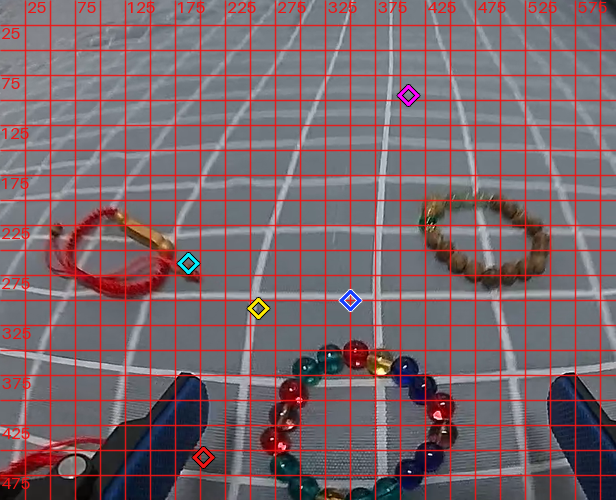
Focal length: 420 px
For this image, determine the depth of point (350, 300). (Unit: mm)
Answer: 170 millimeters.
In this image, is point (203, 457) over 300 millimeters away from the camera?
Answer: No.
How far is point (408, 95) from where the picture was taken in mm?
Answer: 288 millimeters.
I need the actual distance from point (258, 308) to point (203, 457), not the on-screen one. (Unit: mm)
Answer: 64 millimeters.
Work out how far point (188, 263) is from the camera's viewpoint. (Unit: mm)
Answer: 190 millimeters.
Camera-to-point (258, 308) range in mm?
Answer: 171 millimeters.
